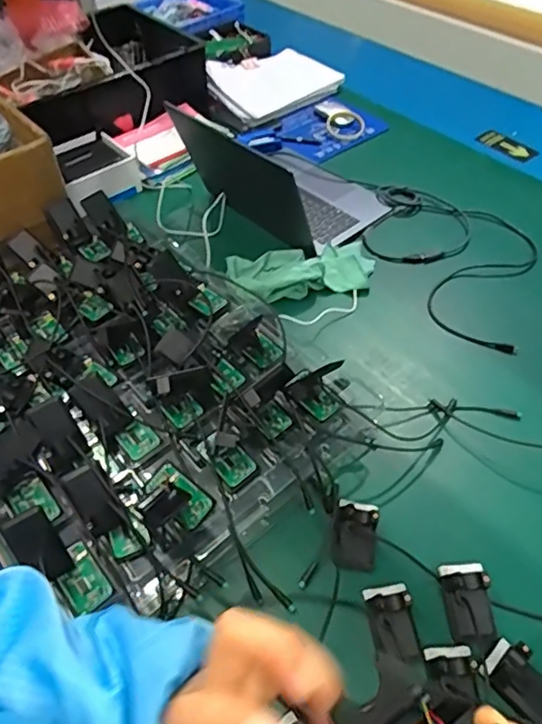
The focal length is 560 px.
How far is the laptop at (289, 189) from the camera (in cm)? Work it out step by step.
Edges: (165, 105), (388, 211)
Real size ≈ 47.2 cm
Size in the image = √((388 − 165)² + (211 − 105)²) = 247 px
Depth = focal length × real size ÷ size in the image = 560 × 47.2 ÷ 247 = 107.0 cm
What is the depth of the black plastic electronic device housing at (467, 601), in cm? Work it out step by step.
Edges: (475, 562), (486, 650)
Real size ≈ 9.8 cm
Size in the image = √((486 − 475)² + (650 − 562)²) = 89 px
Depth = focal length × real size ÷ size in the image = 560 × 9.8 ÷ 89 = 61.7 cm
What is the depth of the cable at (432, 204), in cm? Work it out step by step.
Edges: (364, 186), (533, 241)
Real size ≈ 32.3 cm
Size in the image = √((533 − 364)² + (241 − 186)²) = 178 px
Depth = focal length × real size ÷ size in the image = 560 × 32.3 ÷ 178 = 101.6 cm
